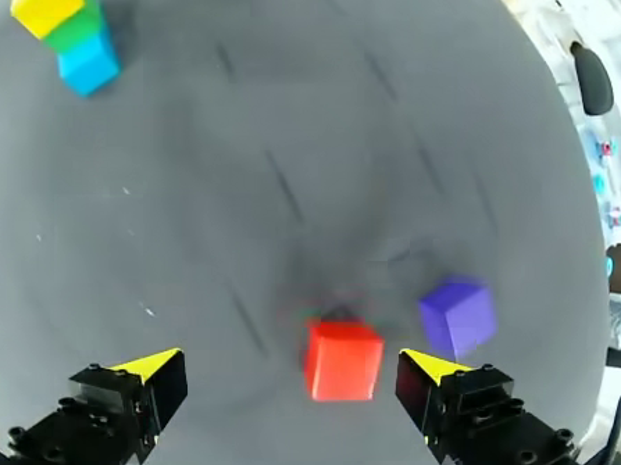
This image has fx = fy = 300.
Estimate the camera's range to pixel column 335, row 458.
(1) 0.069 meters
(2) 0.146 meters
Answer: 2
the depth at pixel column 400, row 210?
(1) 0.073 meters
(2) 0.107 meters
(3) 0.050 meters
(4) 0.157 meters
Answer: 4
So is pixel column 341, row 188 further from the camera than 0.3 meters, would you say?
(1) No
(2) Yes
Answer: 1
